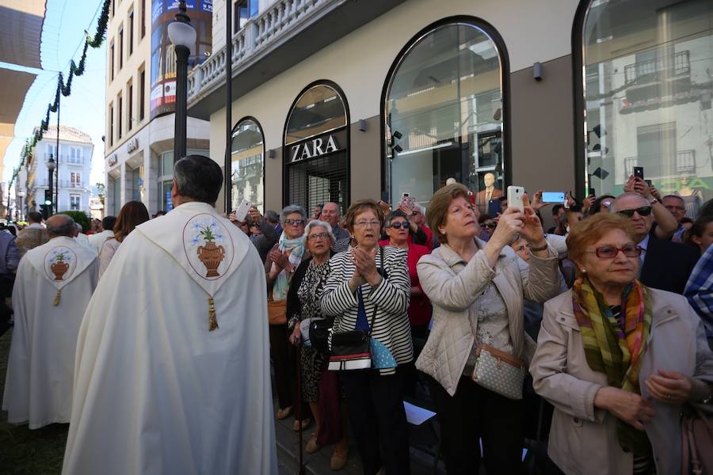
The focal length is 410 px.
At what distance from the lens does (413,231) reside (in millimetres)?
4645

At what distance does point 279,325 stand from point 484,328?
2530mm

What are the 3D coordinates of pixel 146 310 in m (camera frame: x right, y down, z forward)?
(-1.10, 0.39, 2.15)

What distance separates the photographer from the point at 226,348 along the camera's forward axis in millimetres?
2330

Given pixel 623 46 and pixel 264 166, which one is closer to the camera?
pixel 623 46

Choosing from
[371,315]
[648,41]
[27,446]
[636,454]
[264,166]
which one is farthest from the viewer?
[264,166]

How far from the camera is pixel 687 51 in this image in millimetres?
5750

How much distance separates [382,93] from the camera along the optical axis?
9508 mm

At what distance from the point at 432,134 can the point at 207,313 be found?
7486mm

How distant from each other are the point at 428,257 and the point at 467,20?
7.13 m

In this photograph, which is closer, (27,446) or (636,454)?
(636,454)

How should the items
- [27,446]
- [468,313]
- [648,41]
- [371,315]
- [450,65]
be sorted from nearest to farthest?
[468,313]
[371,315]
[27,446]
[648,41]
[450,65]

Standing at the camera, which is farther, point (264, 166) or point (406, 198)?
point (264, 166)

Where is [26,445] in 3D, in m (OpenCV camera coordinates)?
(-3.11, 1.96, 3.84)

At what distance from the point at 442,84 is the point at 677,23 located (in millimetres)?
3957

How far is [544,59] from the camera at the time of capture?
6.69 m

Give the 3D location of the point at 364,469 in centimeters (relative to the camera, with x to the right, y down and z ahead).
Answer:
(5, 167, 293)

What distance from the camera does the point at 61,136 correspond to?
78875 millimetres

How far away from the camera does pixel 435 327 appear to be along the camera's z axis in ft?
8.10

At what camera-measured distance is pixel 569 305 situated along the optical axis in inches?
79.6

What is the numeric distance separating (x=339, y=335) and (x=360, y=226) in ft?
2.65

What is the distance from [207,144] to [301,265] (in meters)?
23.9

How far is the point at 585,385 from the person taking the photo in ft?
5.99
